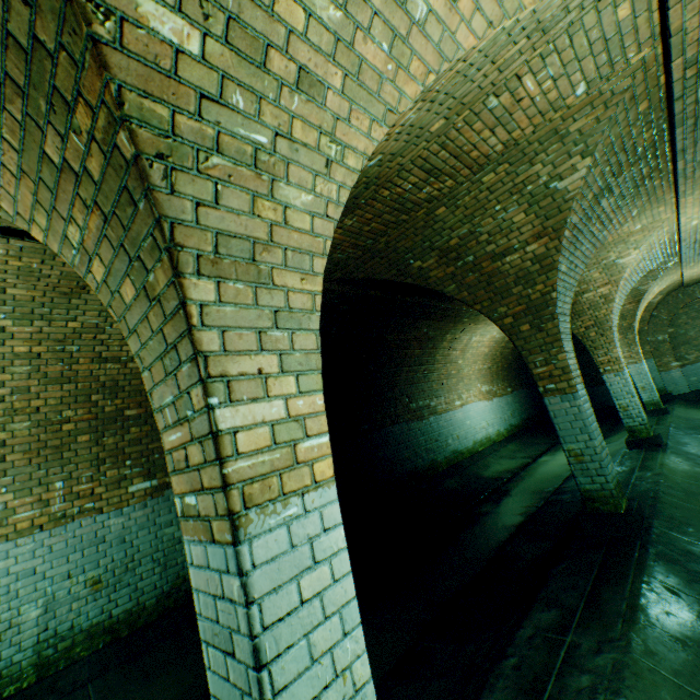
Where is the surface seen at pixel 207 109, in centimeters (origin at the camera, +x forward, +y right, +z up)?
(125, -51, 86)

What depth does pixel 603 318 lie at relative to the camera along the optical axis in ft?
27.7

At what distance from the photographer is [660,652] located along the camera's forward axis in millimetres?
2637

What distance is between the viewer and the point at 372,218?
163 inches

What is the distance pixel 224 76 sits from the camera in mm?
1271

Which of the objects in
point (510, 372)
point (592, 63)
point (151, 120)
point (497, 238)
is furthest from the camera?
point (510, 372)

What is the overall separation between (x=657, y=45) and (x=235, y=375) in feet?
13.5

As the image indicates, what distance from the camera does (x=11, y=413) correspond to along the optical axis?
14.1 ft

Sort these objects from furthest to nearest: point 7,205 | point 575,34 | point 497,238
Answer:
point 497,238 > point 575,34 > point 7,205

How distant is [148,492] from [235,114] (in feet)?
18.4

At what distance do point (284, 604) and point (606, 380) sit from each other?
9872 millimetres

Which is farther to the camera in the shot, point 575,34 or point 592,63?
point 592,63

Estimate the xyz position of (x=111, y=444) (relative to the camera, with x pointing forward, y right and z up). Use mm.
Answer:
(5059, -3454, -1367)

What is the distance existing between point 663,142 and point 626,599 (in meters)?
4.93

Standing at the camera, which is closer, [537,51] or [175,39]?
[175,39]

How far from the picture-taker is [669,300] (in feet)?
49.1

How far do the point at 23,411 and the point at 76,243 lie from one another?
416 cm

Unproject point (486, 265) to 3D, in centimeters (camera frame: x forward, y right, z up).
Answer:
(489, 190, 118)

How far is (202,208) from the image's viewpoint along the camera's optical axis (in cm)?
128

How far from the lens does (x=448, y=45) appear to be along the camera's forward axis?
1.91 meters

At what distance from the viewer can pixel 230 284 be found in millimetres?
1343

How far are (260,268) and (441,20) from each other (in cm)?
163
